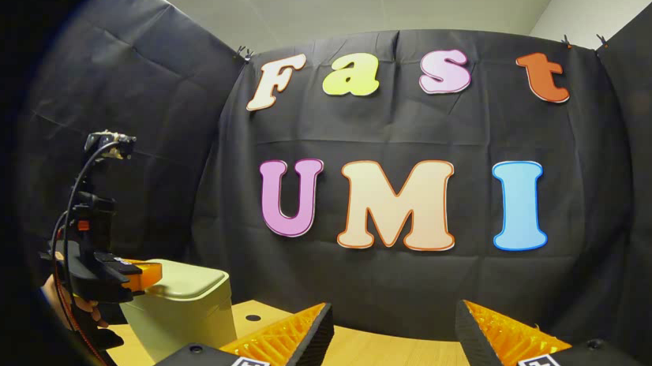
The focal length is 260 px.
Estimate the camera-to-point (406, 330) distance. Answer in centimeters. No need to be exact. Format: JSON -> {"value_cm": 61}
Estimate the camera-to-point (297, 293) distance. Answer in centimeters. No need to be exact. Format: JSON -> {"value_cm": 81}
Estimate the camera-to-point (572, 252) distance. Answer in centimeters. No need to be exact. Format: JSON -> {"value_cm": 43}
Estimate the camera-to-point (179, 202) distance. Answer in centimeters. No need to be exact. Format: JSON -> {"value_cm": 106}
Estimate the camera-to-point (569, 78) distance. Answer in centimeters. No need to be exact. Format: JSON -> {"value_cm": 56}
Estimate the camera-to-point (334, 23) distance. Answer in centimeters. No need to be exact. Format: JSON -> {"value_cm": 192}
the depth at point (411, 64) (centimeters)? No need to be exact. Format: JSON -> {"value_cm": 86}
